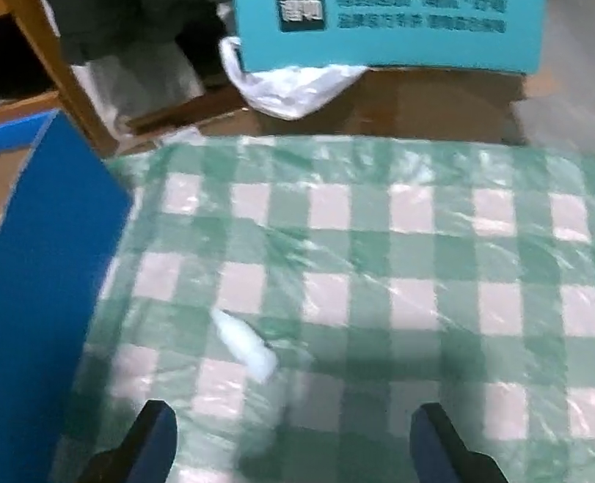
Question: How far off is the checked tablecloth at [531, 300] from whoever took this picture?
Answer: 26.5 cm.

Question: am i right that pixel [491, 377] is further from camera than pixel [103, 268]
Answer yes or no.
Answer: No.

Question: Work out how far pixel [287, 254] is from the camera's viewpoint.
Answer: 30.3 cm.

